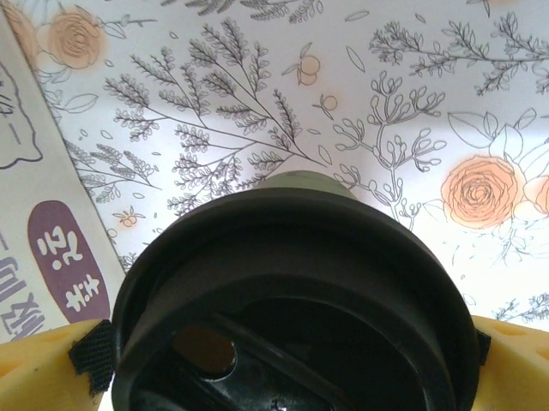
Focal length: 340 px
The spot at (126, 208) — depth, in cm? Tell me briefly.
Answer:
Looks like 19.4 centimetres.
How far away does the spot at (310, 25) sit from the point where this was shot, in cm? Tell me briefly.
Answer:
15.7 centimetres from the camera.
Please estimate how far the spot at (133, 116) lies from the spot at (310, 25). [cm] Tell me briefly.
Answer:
Around 10.2 centimetres, point to point.
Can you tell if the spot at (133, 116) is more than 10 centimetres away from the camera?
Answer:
Yes
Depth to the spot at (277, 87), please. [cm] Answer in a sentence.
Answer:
That's 16.6 centimetres.
